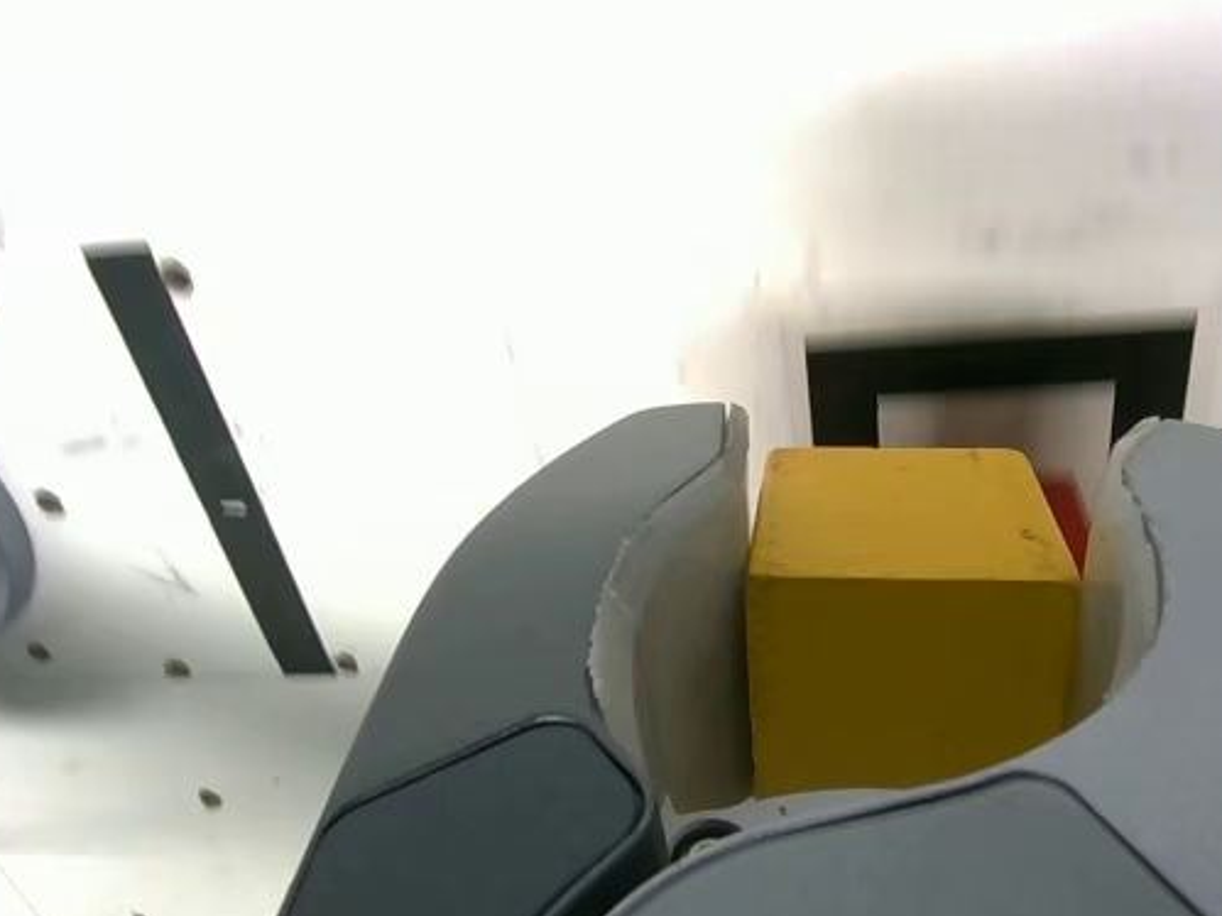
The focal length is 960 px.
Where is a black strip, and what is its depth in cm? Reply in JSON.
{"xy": [126, 275], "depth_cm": 25.7}
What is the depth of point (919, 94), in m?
0.216
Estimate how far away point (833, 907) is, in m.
0.056
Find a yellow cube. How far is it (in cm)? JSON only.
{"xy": [914, 589], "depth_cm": 11.2}
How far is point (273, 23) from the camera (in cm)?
22.0
